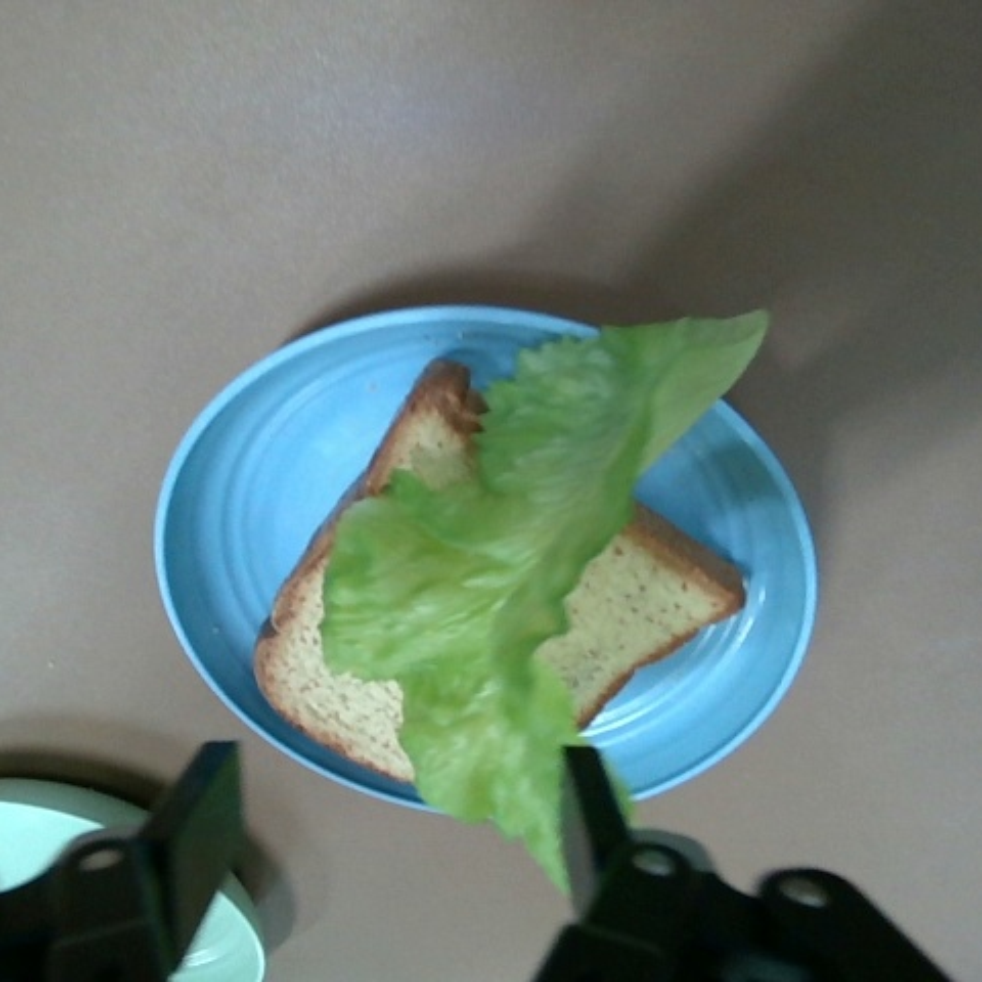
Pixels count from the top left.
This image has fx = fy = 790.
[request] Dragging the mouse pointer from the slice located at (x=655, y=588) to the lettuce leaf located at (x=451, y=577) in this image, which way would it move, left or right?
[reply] left
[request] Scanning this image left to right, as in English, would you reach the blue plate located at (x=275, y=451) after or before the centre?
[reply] before
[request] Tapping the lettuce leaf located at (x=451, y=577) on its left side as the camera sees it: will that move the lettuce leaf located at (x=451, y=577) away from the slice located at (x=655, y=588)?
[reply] no
